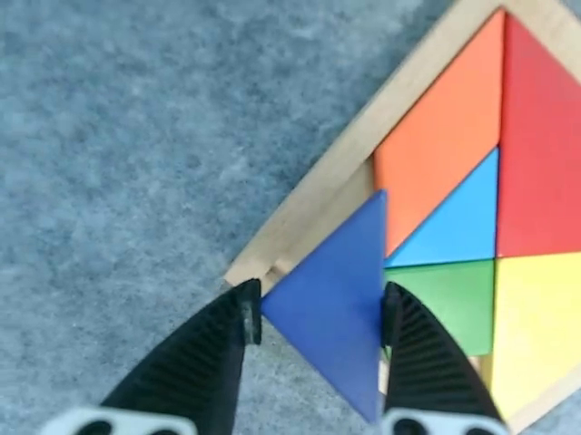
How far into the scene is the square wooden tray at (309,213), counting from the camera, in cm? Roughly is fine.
13 centimeters.
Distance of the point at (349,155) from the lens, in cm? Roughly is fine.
12 centimeters.
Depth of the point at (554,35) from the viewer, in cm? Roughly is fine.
11 centimeters.
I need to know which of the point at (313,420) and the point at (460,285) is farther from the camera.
The point at (313,420).
